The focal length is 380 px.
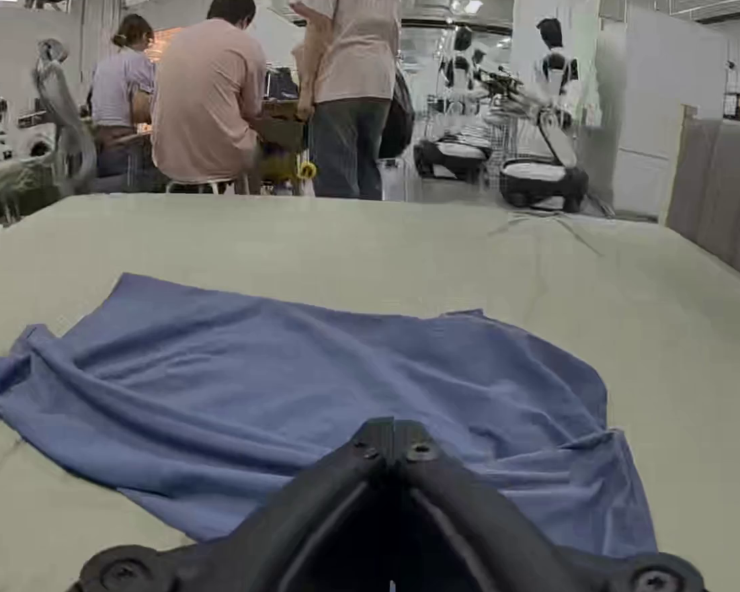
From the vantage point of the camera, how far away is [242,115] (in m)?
1.34

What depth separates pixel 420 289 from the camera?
557mm

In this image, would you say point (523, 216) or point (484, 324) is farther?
point (523, 216)

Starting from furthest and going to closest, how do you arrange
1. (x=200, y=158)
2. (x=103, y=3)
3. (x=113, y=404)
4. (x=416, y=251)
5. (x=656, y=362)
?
(x=103, y=3)
(x=200, y=158)
(x=416, y=251)
(x=656, y=362)
(x=113, y=404)

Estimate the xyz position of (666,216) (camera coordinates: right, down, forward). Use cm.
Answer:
(88.4, -21.7, 89.5)

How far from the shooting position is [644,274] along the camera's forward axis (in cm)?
60.9

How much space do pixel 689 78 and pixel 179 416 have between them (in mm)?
3583

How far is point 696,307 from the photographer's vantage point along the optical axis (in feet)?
1.61

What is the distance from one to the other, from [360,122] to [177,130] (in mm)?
689

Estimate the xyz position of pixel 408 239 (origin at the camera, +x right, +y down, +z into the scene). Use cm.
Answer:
(7.5, -11.1, 74.6)

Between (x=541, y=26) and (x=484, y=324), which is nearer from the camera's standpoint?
(x=484, y=324)

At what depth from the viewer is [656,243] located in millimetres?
766

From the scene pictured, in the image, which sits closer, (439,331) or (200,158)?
(439,331)

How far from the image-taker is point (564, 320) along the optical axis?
1.566 ft

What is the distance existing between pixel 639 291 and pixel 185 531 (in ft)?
2.26

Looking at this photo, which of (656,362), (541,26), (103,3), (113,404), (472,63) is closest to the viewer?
(113,404)

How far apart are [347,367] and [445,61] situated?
3.65 m

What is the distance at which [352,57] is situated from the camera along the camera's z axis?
3.592 ft

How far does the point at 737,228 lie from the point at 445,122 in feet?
10.62

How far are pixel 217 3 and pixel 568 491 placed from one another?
1.86 m

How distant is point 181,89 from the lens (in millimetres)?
1147

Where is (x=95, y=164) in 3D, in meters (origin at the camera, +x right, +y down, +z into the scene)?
(-1.260, -0.550, 1.386)

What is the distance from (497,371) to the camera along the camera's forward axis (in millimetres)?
353
